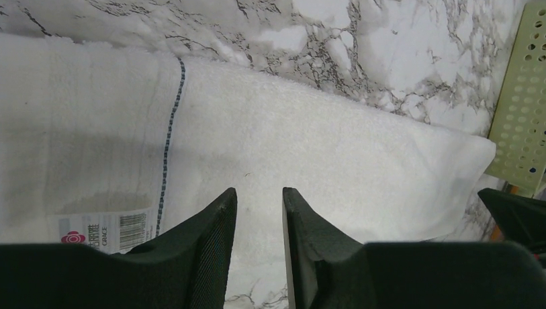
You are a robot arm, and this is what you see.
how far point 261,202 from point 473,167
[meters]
0.418 m.

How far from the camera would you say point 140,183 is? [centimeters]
15.9 cm.

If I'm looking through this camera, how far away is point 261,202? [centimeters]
22.3 cm.

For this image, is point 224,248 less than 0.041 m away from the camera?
No.

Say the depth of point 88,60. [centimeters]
13.0 cm.

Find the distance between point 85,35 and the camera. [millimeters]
132 mm.

